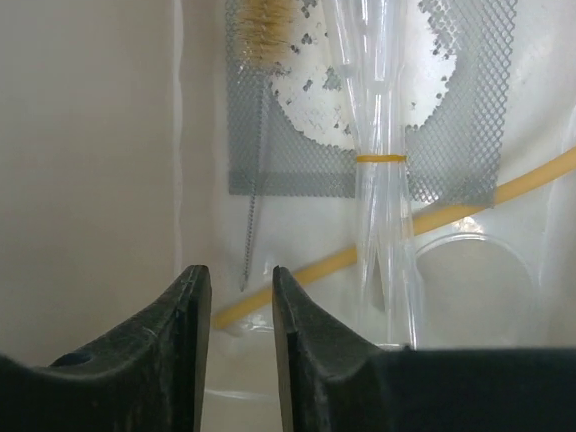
Point (x=49, y=125) is at a depth of 10.3 centimetres.
The z-distance from the camera to point (x=369, y=112) is 20.1 centimetres.
The distance between the lens and point (x=549, y=184) is 20.0 centimetres.
The estimated depth of point (x=191, y=91) from the camera is 18.4 centimetres.
Point (x=341, y=251) appears at a camera distance of 22.0 centimetres.
Seen from the camera, point (x=353, y=182) lies at a depth of 21.2 centimetres.
